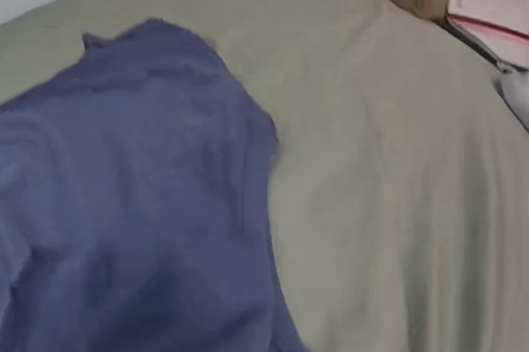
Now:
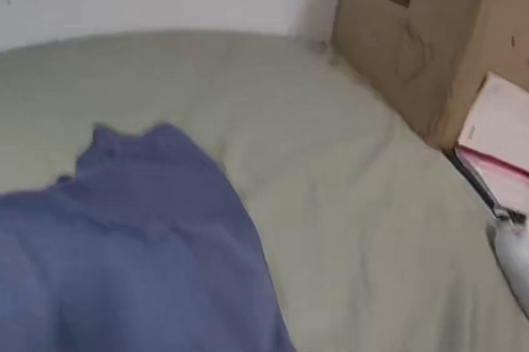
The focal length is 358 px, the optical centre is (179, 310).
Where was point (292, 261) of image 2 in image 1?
[295, 126]
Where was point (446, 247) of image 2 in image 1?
[454, 100]
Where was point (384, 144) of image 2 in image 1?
[373, 19]
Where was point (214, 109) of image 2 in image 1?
[196, 22]
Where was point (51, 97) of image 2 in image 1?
[39, 52]
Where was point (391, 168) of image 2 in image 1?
[383, 40]
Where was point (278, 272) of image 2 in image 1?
[282, 137]
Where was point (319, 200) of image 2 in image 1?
[313, 74]
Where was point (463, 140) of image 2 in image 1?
[453, 8]
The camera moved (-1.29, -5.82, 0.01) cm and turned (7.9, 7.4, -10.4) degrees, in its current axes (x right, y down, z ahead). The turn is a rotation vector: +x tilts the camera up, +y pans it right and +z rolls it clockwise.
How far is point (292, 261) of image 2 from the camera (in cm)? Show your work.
In image 1: (295, 126)
Lens distortion: too large to triangulate
Depth ≈ 30.0 cm
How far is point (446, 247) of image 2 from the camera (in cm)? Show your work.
In image 1: (454, 100)
Lens distortion: too large to triangulate
Depth ≈ 31.6 cm
